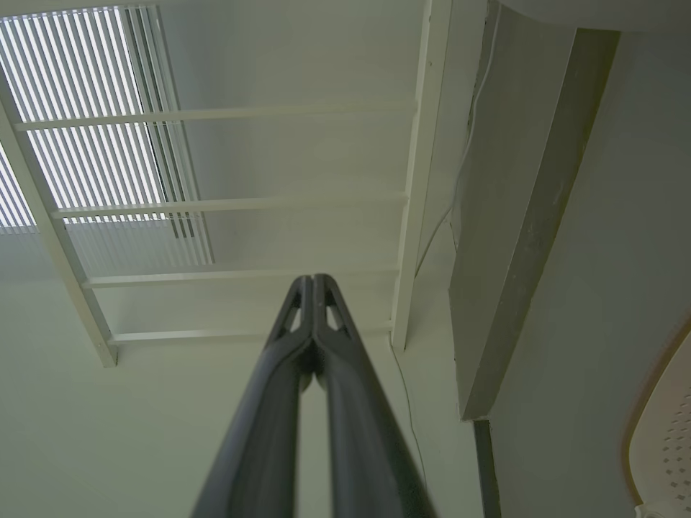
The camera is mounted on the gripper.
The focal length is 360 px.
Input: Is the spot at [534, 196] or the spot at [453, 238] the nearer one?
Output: The spot at [534, 196].
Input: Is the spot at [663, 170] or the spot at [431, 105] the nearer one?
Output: The spot at [663, 170].
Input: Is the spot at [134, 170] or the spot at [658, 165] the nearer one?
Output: The spot at [658, 165].
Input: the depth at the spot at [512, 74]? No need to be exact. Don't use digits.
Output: Seventy-one centimetres.
